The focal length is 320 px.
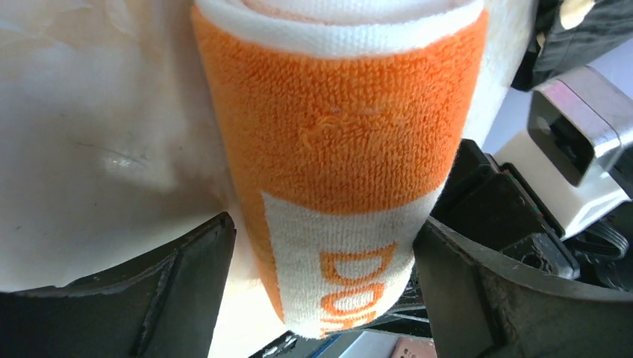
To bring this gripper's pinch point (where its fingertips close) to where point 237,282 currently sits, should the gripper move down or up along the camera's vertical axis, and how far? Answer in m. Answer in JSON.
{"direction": "down", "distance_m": 0.041}

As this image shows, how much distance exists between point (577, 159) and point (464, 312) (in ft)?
0.337

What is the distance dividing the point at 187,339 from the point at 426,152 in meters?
0.093

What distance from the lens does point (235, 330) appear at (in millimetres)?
207

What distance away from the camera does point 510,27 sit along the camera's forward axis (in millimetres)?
463

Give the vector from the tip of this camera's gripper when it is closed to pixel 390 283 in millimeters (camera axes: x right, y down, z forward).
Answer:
(29, 25, -12)

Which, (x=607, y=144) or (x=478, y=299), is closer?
(x=478, y=299)

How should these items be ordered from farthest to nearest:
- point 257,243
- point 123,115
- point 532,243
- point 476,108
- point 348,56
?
point 476,108 > point 532,243 > point 257,243 > point 123,115 > point 348,56

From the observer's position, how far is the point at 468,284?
3.60 inches

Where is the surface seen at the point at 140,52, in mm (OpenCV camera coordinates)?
(-55, -39, 97)

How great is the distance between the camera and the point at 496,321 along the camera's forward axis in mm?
77

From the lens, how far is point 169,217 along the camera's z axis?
0.131 meters

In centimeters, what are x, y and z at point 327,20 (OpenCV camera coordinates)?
(0.1, -3.5, 7.1)

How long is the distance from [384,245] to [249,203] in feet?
0.169

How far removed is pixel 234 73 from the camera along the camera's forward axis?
3.26 inches

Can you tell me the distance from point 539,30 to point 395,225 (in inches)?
27.40

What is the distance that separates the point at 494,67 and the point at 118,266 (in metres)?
0.548

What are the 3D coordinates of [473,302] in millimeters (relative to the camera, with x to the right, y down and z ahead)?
(42, 34, 89)

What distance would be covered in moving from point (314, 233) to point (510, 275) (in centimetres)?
5.9

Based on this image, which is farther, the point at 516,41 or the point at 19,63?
the point at 516,41

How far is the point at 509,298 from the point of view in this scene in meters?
0.072

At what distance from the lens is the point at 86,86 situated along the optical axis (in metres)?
0.090

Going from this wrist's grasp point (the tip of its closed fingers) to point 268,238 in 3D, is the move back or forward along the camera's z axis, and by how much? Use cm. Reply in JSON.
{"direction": "back", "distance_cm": 2.9}

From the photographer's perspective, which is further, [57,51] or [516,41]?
[516,41]

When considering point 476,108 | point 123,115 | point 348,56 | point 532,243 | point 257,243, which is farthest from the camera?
point 476,108

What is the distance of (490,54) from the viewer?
0.434m

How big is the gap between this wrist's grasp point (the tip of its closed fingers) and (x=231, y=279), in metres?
0.071
